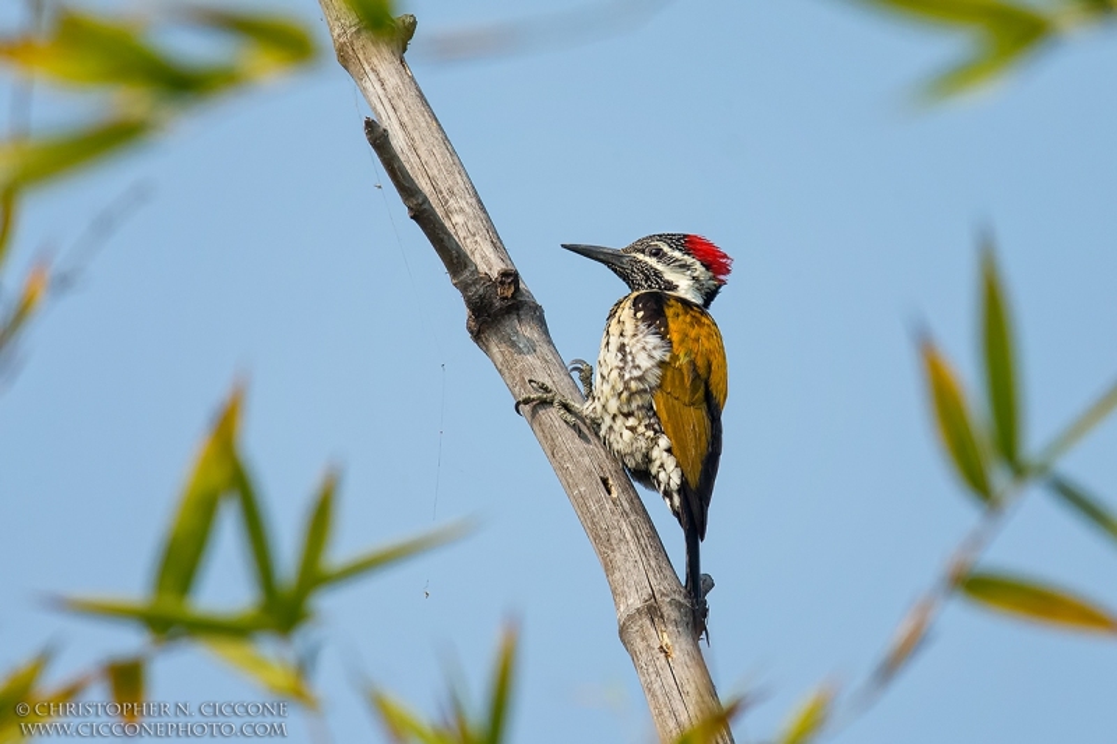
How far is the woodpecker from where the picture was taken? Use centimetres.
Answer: 115.0 cm
